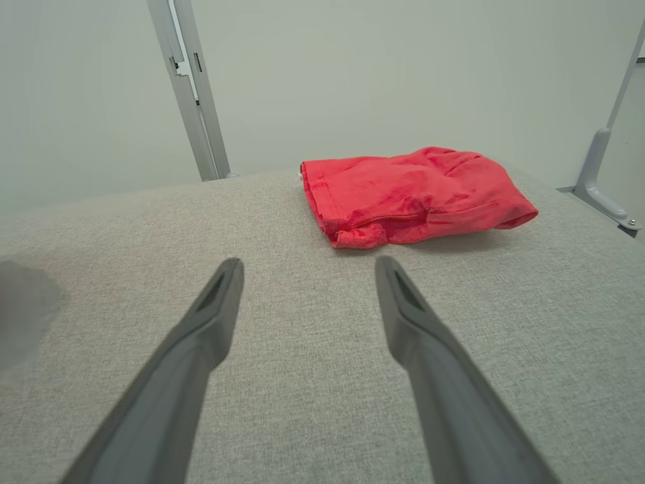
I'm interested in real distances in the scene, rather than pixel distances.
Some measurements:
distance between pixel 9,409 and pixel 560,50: 93.6 cm
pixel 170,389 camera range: 6.4 cm
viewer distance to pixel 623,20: 63.6 cm
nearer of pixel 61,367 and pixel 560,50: pixel 61,367
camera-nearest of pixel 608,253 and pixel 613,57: pixel 608,253
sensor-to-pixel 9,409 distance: 17.9 cm
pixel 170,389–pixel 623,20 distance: 95.1 cm
